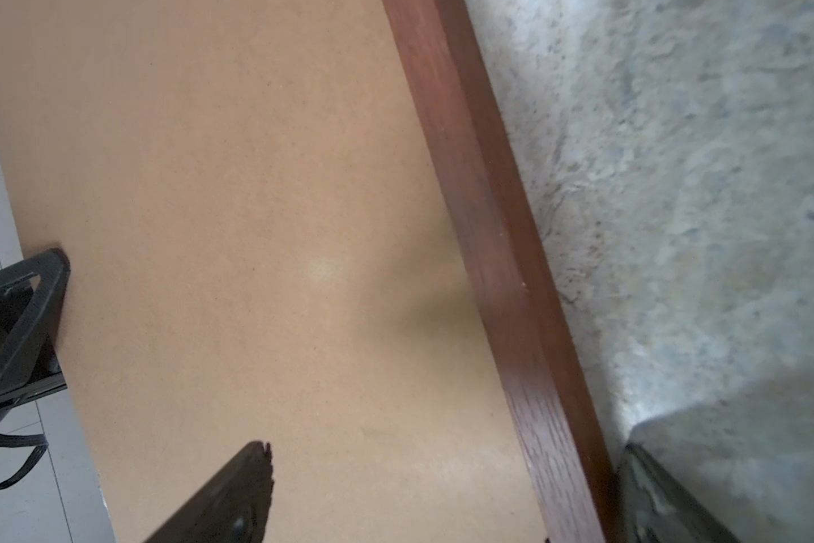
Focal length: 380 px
Operator: If I wanted my jaws lined up with the board near 204,148, how far would I slide sideways? [metres]
Robot: 0.103m to the left
Operator: Forward distance along the gripper's pointing direction, fingertips to the board near 204,148? [metres]
Robot: Approx. 0.105m
